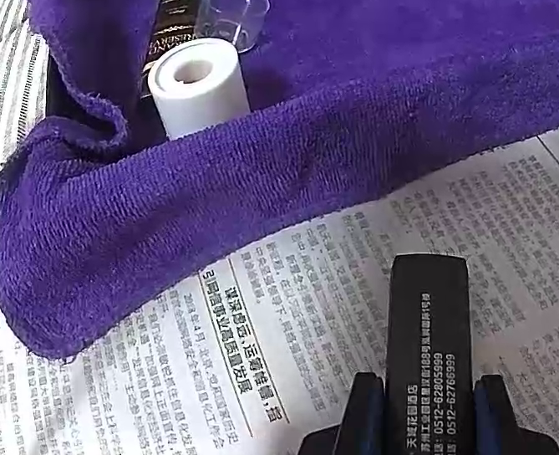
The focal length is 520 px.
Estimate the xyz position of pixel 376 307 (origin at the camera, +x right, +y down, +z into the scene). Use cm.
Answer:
(2.6, 2.2, 13.7)

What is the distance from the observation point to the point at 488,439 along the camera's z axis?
0.289ft

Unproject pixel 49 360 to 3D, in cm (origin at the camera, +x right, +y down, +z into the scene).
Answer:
(-7.2, 3.7, 14.1)

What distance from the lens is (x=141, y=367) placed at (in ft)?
0.451

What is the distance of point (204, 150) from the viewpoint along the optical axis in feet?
0.428

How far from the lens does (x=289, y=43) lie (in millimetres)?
198

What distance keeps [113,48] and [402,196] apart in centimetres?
14.0

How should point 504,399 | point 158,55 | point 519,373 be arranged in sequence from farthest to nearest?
1. point 158,55
2. point 519,373
3. point 504,399

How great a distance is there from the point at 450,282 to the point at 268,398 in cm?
5.6

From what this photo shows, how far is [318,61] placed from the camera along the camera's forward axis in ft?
0.623

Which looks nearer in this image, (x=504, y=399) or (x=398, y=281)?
(x=504, y=399)

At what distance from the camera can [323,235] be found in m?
0.153

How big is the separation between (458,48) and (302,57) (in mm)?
61

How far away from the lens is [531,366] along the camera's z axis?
11.9 cm

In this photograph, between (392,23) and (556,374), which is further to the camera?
(392,23)

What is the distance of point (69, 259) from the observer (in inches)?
5.12

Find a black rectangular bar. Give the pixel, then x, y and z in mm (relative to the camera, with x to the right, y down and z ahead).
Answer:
(427, 399), at (32, 39, 107)

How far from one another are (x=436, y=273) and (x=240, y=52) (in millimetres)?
122
